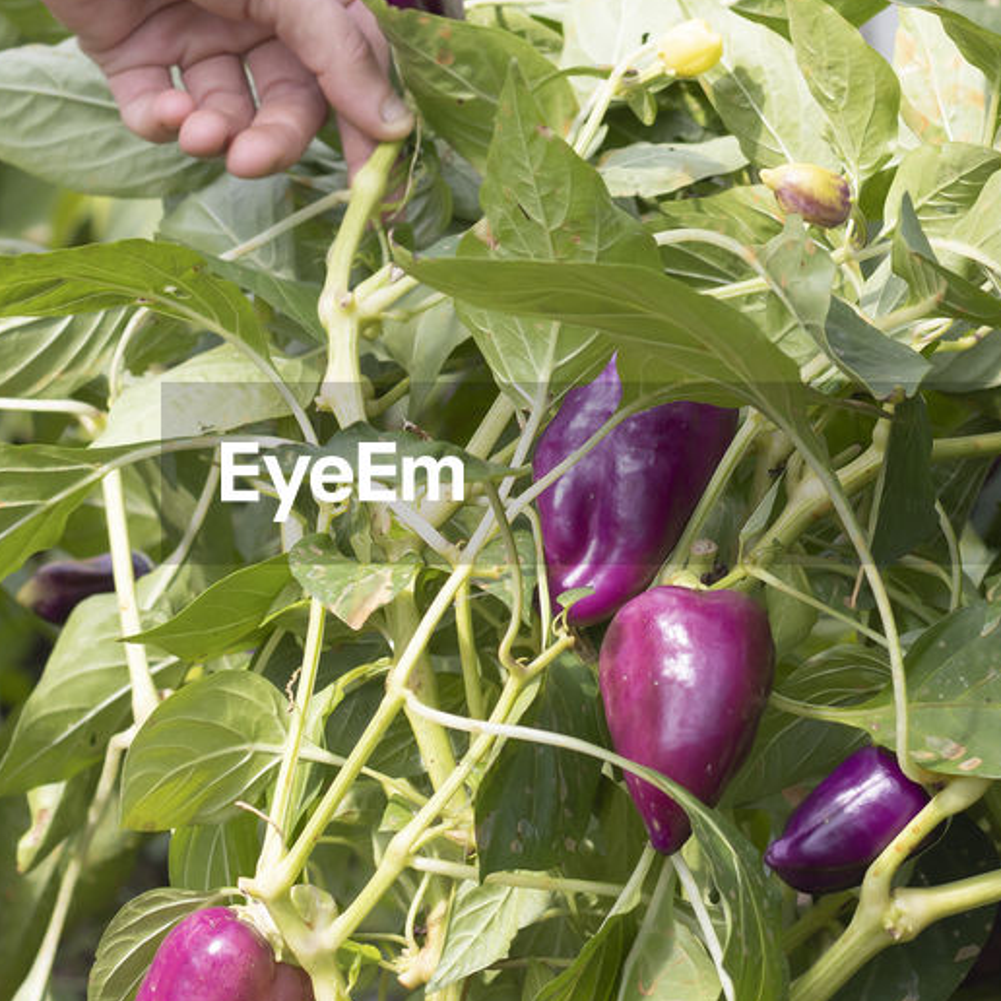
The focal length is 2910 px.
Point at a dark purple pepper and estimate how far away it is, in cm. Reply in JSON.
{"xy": [621, 491], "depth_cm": 78.9}
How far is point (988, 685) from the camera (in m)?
0.77
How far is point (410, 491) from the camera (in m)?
0.80
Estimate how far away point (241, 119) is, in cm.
101.2
